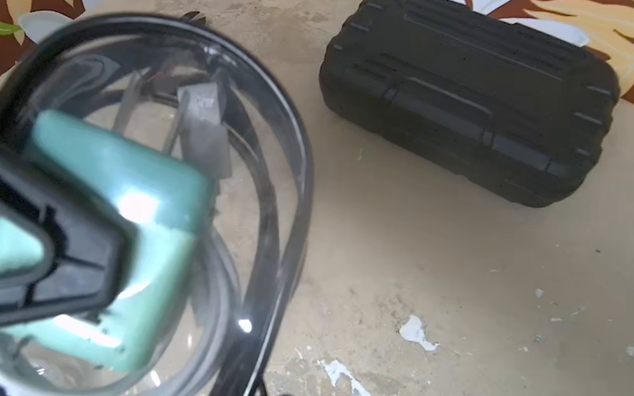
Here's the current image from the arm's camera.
depth reading for the black-rimmed oval case located at (167, 227):
8.1 cm
point (249, 382) or point (340, 103) nearer camera:
point (249, 382)
Euclidean distance the black-rimmed oval case located at (167, 227) to point (111, 283):
1.5 cm
point (375, 218) depth estimate:
38.7 cm
viewer distance to point (30, 10):
50.1 cm
point (111, 283) depth estimate:
7.5 cm
